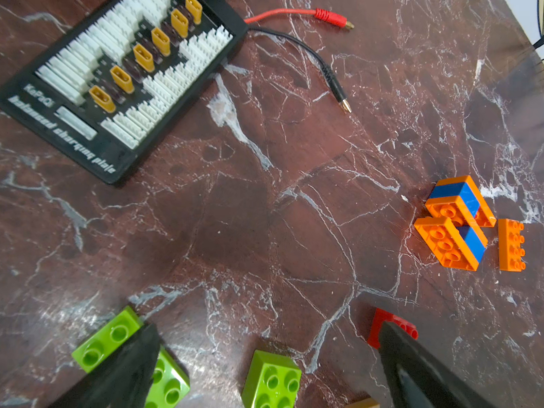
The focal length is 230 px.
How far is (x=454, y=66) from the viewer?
0.30m

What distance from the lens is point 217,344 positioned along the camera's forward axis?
0.16 meters

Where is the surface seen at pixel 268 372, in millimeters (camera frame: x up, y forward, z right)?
(-106, 154, -3)

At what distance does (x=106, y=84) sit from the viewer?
0.13 m

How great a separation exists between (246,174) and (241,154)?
1.5cm

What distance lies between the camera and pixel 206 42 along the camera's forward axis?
15.7 cm

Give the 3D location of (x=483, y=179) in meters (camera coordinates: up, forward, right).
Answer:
(0.031, 0.312, 0.284)

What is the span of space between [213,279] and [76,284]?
79 millimetres

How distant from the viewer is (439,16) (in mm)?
300

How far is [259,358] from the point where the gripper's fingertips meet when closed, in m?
0.08

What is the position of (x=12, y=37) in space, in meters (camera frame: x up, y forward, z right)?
(0.089, 0.127, -0.149)

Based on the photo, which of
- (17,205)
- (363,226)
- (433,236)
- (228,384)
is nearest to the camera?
(17,205)

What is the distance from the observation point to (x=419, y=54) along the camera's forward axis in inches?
10.91

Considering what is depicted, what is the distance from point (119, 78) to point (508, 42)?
55.2 cm

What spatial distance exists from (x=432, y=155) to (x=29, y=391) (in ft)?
1.26

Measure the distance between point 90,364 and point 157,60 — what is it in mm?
172

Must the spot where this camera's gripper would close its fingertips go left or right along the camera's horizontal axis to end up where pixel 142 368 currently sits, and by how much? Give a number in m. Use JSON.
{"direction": "left", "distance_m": 0.045}

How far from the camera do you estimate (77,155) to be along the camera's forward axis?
0.396 ft

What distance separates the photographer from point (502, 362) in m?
0.30

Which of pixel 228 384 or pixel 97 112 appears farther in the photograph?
pixel 228 384

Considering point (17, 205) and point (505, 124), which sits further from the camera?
point (505, 124)

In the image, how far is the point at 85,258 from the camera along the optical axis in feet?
0.44

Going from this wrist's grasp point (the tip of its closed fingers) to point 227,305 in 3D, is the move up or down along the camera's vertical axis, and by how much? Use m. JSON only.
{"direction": "down", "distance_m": 0.019}

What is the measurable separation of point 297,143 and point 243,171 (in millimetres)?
56

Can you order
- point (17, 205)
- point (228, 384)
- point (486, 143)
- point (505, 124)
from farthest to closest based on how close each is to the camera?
point (505, 124)
point (486, 143)
point (228, 384)
point (17, 205)

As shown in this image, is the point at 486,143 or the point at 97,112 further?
the point at 486,143

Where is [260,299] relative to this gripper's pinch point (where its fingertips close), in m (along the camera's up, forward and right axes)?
(-0.018, 0.080, -0.007)
